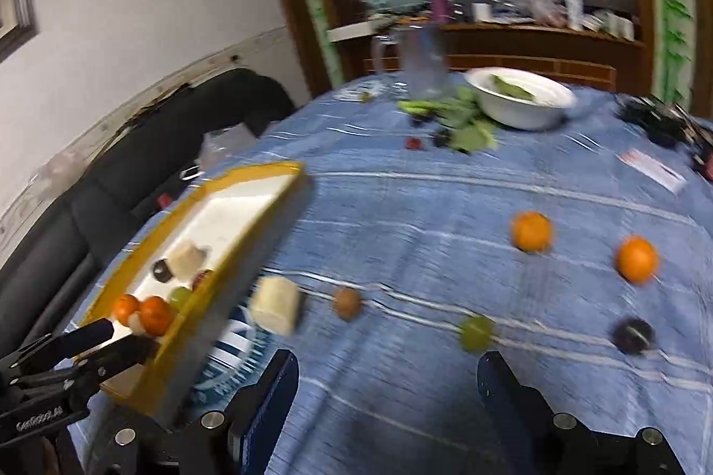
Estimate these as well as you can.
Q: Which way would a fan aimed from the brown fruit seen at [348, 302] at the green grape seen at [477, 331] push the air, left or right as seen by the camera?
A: right
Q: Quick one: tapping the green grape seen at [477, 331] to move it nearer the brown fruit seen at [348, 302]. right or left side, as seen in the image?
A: right
